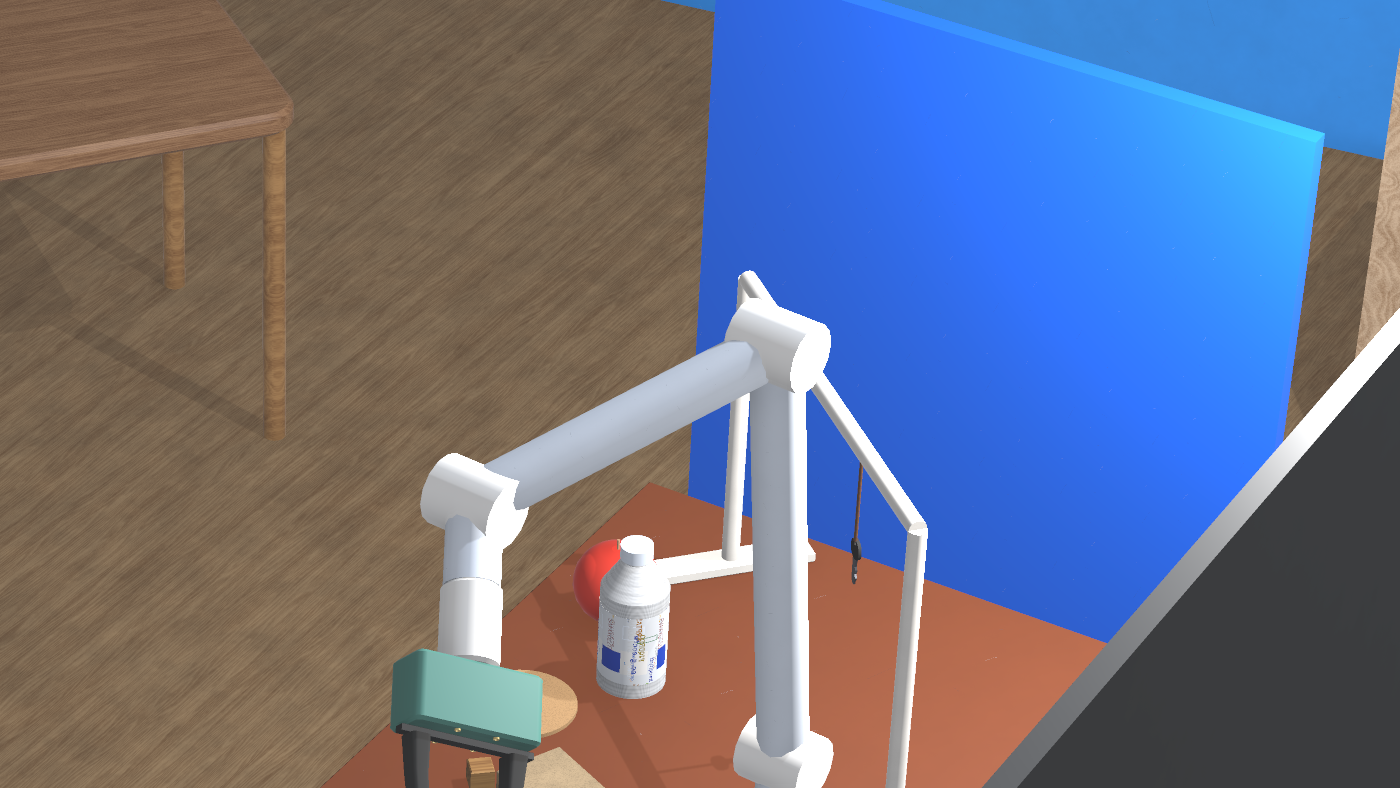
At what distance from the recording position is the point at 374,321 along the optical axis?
6006 millimetres

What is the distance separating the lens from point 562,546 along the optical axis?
559.6 centimetres

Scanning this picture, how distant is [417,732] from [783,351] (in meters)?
0.410

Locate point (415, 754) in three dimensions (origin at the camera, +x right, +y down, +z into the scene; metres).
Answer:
(-0.212, 0.268, 3.491)

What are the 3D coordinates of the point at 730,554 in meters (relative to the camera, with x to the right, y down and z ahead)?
(0.029, 0.150, 4.389)

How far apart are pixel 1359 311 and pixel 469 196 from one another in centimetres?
119.1

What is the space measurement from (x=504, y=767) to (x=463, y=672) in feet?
0.266

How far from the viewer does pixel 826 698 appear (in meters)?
4.237

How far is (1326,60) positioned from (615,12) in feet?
3.385

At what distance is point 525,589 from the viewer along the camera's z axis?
5517 mm

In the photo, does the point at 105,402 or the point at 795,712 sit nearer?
the point at 795,712

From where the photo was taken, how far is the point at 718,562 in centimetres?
439.0

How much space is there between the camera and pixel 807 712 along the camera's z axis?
3.864 metres

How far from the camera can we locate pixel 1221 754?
3.565 meters

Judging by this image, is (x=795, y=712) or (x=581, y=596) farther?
(x=581, y=596)

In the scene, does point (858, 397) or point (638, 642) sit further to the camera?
point (858, 397)

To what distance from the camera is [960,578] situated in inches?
177.89
